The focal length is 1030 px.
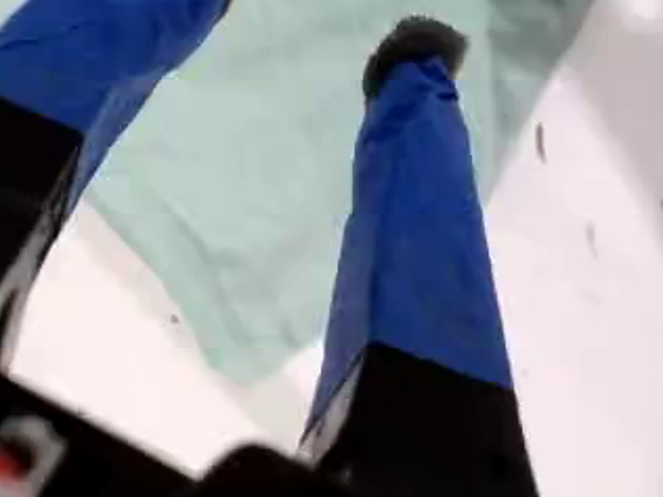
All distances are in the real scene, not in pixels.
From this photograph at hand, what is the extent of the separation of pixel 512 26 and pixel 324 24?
0.060 meters

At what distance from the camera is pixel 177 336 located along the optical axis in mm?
415

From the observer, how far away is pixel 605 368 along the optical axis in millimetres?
301

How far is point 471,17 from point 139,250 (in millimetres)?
186

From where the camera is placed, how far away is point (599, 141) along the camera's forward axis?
0.267m

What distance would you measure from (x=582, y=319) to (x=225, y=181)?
0.433 ft

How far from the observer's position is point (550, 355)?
0.311 m

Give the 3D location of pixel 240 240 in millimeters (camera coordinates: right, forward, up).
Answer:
(-32, 368, 3)

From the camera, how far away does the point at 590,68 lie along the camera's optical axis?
10.20 inches

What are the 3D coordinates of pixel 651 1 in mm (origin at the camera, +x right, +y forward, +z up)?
(77, 241, 59)

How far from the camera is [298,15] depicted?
29.8cm

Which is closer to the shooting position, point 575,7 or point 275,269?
point 575,7

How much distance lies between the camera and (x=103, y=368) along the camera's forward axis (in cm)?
45.1

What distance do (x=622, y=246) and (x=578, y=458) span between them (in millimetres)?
74

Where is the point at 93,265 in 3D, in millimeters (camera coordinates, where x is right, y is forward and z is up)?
(-95, 420, -6)

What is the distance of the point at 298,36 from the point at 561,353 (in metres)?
0.122

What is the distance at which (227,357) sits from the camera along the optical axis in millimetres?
402

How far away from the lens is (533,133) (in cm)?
27.6

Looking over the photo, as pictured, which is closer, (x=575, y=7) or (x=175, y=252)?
(x=575, y=7)

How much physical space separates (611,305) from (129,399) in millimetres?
236
